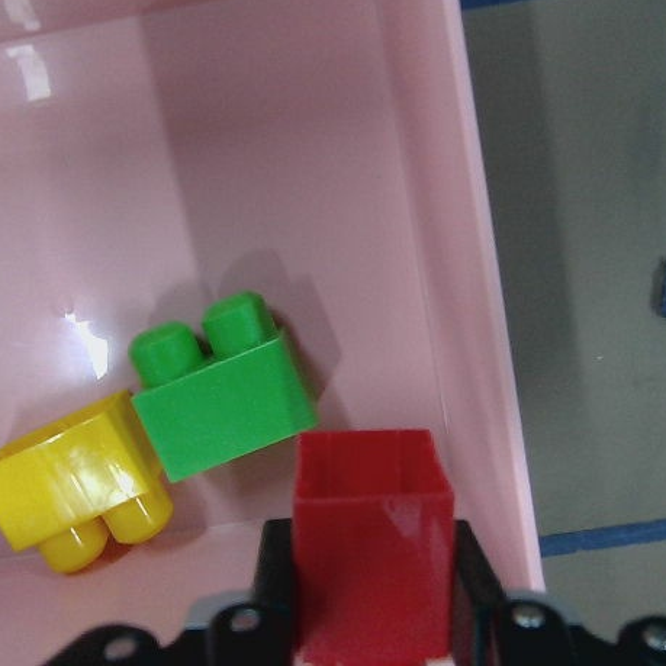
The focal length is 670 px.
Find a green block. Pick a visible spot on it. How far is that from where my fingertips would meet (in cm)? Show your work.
Where the fingertips would meet: pixel (366, 560), depth: about 16.0 cm
Green block: pixel (212, 408), depth: about 26.1 cm
Ahead = object depth - fingertip depth = 26.1 - 16.0 = 10.1 cm
Right of the fingertips: about -5.2 cm
Down from the fingertips: about -2.3 cm
Total distance = sqrt(ahead^2 + right^2 + down^2) = sqrt(10.1^2 + (-5.2)^2 + (-2.3)^2) = 11.6 cm
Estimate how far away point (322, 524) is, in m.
0.138
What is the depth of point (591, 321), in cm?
28.7
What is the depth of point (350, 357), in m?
0.289
